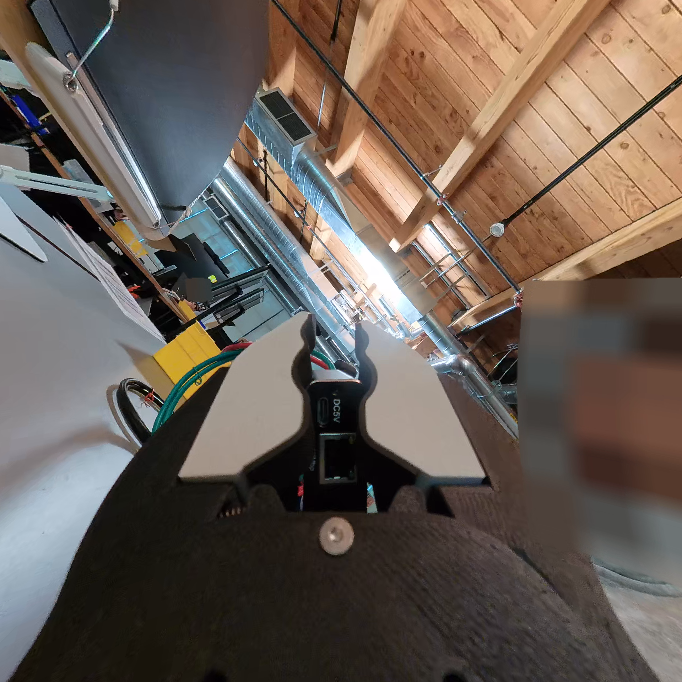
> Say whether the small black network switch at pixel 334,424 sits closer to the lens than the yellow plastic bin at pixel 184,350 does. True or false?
true
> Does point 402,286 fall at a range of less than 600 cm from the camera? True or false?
true
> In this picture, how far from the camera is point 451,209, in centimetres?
~230.1 cm
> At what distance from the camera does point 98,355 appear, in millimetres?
~321 mm
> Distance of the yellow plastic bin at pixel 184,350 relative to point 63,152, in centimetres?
~296.2 cm
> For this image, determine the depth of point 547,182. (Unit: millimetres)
~2205 mm
